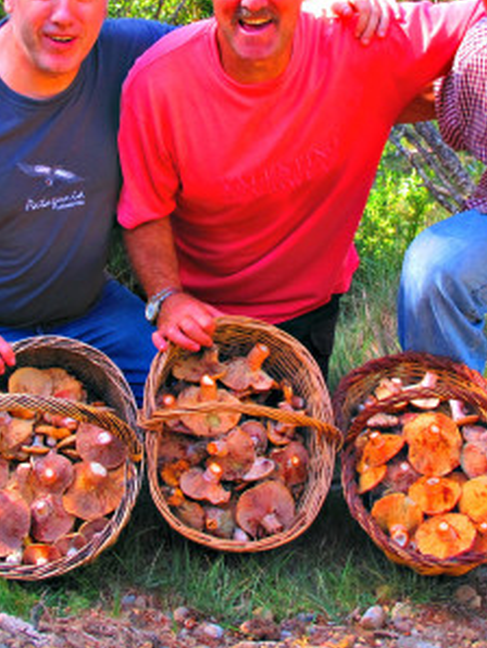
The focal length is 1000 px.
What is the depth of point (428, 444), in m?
3.12
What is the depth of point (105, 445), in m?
3.13
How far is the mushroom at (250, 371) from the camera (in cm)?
329.5
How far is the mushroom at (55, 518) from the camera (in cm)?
301.0
